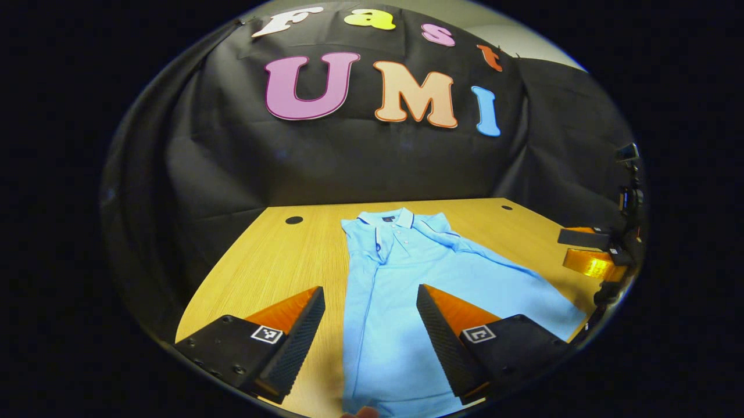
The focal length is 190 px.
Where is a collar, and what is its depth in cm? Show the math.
Pixel: (404, 215)
Endpoints: (360, 214), (413, 218)
Size in the image = sqrt((413 - 360)^2 + (218 - 214)^2) = 53 px
Real size ≈ 15.9 cm
Distance from the camera = focal length * real size / size in the image = 190 * 15.9 / 53 = 57.0 cm
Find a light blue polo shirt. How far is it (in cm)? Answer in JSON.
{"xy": [409, 251], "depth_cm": 37.4}
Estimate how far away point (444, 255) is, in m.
0.35
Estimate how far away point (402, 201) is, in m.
0.69
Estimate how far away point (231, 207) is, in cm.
51.7
